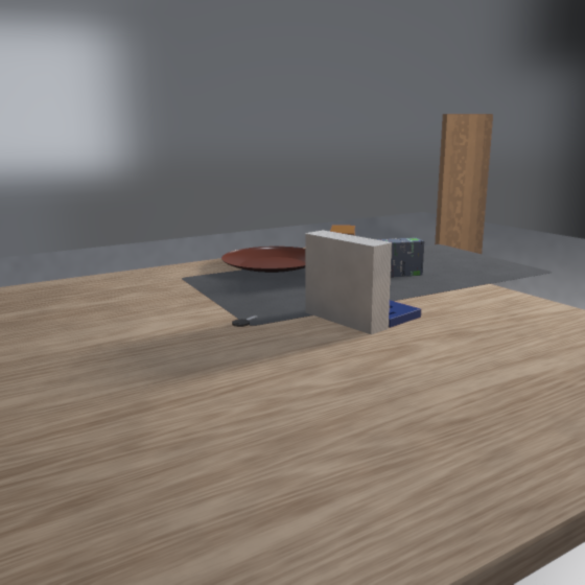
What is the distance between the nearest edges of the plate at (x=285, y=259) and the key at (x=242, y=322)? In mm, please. 227
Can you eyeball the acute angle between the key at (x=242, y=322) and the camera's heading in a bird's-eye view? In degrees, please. 18
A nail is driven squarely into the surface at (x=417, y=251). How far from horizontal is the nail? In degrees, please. 0
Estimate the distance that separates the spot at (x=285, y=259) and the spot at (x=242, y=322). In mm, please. 403
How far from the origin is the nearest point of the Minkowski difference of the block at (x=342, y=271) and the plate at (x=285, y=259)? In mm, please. 194
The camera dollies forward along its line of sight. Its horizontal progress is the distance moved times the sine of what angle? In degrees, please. 74
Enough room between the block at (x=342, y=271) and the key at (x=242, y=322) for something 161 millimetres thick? No
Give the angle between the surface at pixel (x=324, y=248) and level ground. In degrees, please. 90
